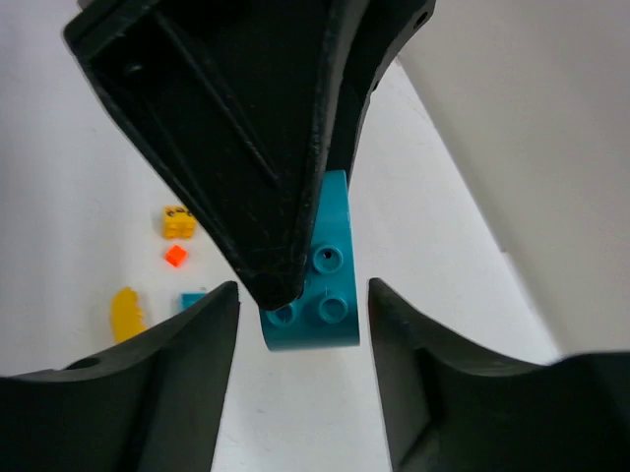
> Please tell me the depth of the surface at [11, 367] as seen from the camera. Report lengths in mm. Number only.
295
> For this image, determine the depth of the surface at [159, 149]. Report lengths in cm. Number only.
9.8
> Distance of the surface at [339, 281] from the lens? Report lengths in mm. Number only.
117
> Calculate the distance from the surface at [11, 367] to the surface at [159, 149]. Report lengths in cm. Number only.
30.3
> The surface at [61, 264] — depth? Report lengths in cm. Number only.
34.6
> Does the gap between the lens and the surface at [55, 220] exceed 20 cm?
yep
